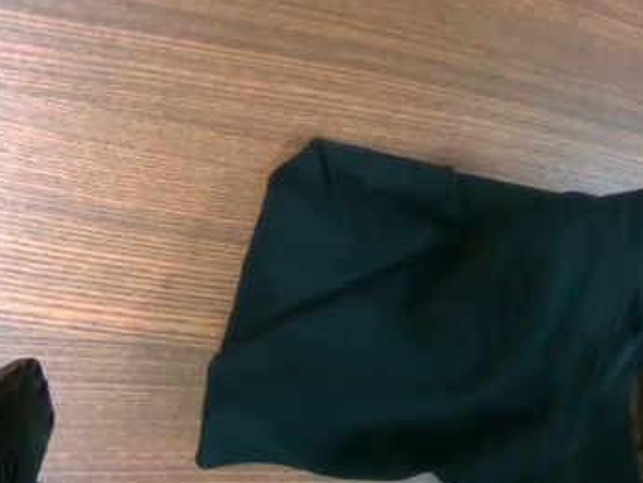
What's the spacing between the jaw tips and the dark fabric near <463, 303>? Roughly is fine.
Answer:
23 centimeters.
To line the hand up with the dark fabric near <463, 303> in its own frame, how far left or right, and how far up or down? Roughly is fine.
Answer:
6 centimeters to the right / 12 centimeters down.
